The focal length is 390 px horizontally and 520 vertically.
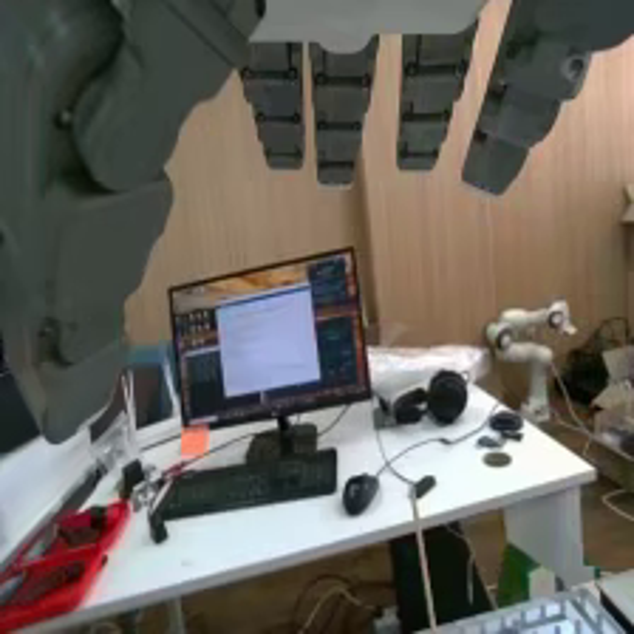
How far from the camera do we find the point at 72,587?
2.400 feet

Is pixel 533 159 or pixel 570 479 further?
pixel 533 159

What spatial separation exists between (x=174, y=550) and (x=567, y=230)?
2984 millimetres

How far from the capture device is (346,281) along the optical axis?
3.481ft

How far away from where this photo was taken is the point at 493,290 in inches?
103.47

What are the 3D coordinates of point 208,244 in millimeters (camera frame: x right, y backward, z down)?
(-773, -2650, -364)

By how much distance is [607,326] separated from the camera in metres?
2.826

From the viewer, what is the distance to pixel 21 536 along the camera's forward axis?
0.947m

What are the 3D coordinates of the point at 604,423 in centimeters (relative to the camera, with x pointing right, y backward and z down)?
(144.5, -196.1, 41.4)

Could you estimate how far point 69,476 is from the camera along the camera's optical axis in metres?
1.152

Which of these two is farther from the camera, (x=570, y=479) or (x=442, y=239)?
(x=442, y=239)

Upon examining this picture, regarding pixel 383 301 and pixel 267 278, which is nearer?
pixel 267 278

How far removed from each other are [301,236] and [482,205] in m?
1.235

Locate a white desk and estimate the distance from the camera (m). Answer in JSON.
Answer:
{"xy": [304, 522], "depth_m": 0.794}

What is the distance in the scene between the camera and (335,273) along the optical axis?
41.91 inches

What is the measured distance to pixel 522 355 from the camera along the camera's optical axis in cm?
248.9

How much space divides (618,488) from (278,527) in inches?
78.64

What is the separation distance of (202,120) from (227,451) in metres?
2.014
